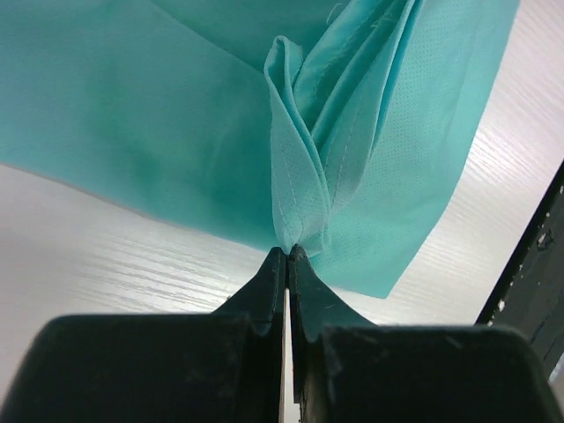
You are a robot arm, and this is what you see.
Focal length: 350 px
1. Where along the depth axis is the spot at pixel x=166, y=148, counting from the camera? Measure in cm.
Somewhere near 16.6 cm.
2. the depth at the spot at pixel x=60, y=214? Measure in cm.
Its depth is about 15.9 cm.
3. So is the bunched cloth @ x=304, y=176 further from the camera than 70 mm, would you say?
Yes.
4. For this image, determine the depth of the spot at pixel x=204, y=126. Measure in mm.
Approximately 168 mm.
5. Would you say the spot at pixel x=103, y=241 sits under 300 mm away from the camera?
Yes.
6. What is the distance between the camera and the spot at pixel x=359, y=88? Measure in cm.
Roughly 12.9 cm.
